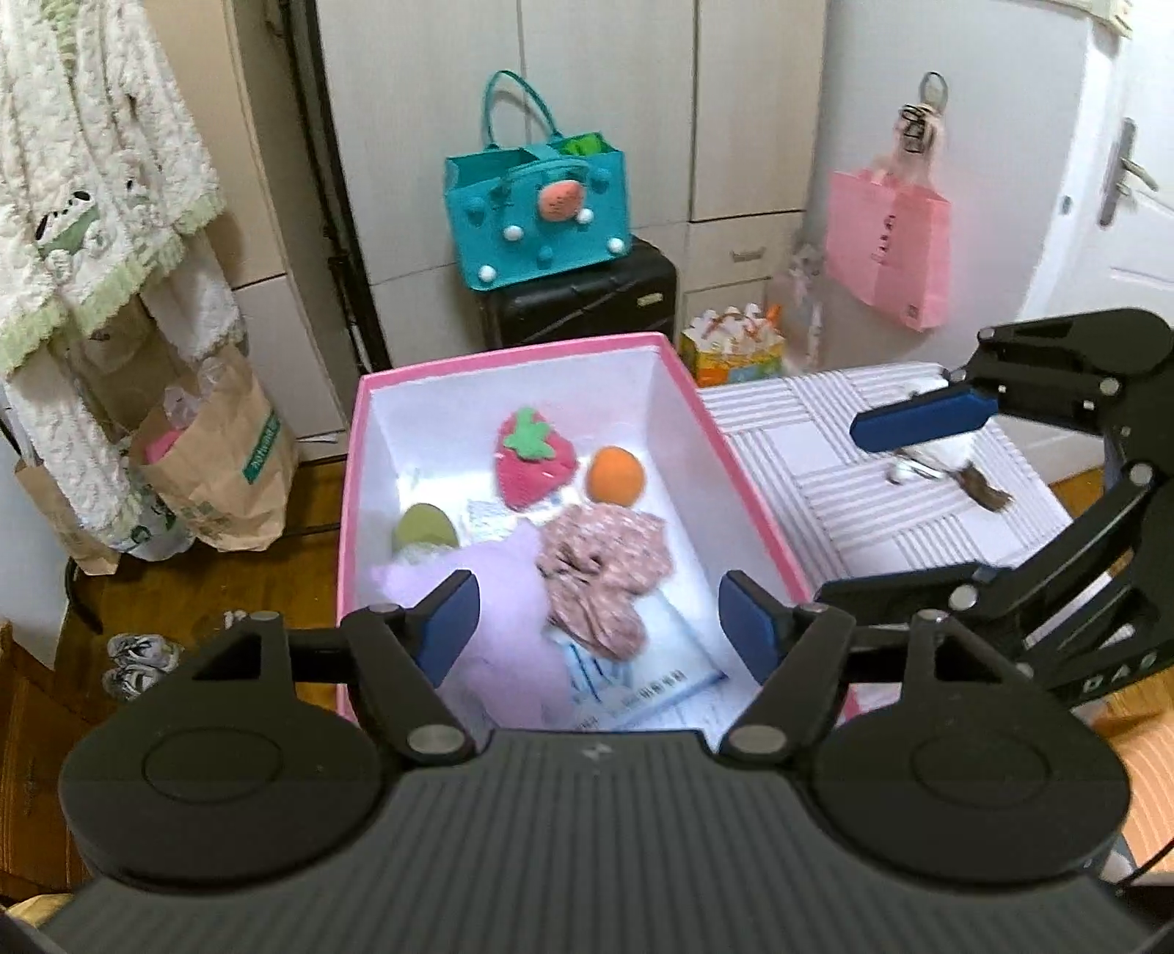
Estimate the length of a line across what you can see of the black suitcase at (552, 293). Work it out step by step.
Actual size ~ 35.7 cm
Endpoints: (476, 297), (677, 287)
Size in the image = sqrt((677 - 476)**2 + (297 - 287)**2) = 201 px
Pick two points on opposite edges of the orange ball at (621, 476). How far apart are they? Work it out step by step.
Actual size ~ 4.0 cm
Endpoints: (587, 471), (645, 480)
Size in the image = sqrt((645 - 587)**2 + (480 - 471)**2) = 59 px
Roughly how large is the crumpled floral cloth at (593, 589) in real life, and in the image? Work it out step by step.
Actual size ~ 7.6 cm
Endpoints: (577, 641), (621, 506)
Size in the image = sqrt((621 - 577)**2 + (641 - 506)**2) = 142 px
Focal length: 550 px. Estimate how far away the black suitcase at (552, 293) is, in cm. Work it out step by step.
Distance = focal length * actual size / size in the image = 550 * 35.7 / 201 = 97.7 cm
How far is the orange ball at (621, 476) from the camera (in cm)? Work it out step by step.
Distance = focal length * actual size / size in the image = 550 * 4.0 / 59 = 37.3 cm
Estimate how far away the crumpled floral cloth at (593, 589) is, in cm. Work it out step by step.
Distance = focal length * actual size / size in the image = 550 * 7.6 / 142 = 29.4 cm
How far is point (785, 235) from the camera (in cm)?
122.6
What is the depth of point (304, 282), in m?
1.016
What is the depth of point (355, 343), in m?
1.231
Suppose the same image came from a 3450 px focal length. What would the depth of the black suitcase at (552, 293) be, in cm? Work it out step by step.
Distance = focal length * actual size / size in the image = 3450 * 35.7 / 201 = 612.8 cm
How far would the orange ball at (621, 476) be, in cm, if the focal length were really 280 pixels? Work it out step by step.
Distance = focal length * actual size / size in the image = 280 * 4.0 / 59 = 19.0 cm
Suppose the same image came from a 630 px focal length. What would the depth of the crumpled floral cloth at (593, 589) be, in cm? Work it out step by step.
Distance = focal length * actual size / size in the image = 630 * 7.6 / 142 = 33.7 cm
